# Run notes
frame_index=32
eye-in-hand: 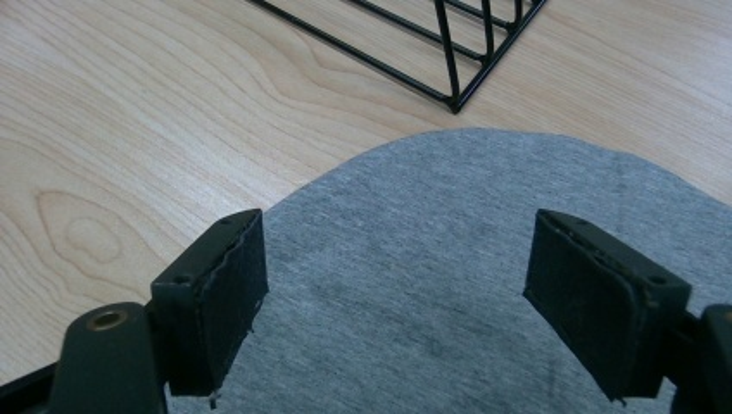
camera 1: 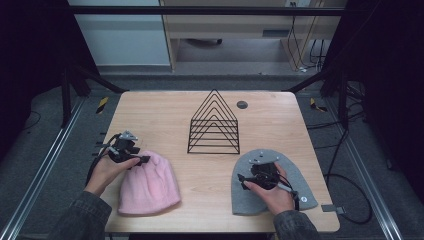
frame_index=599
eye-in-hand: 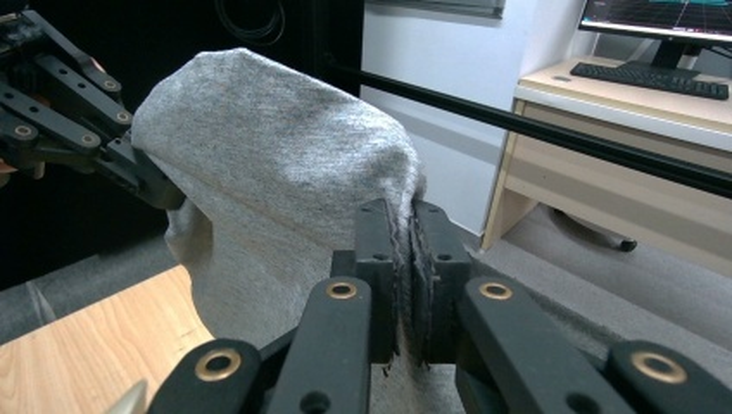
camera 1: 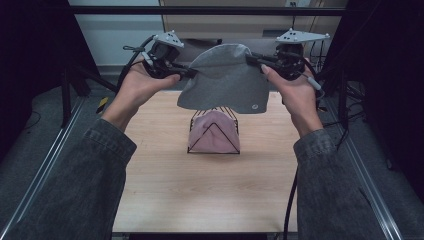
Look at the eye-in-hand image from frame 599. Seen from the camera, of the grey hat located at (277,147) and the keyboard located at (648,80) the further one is the keyboard.
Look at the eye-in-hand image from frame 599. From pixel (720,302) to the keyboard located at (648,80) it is 88.4 cm.
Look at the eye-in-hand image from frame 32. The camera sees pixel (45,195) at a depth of 14.4 cm.
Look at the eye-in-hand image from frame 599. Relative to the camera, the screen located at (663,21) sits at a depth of 123.3 cm.
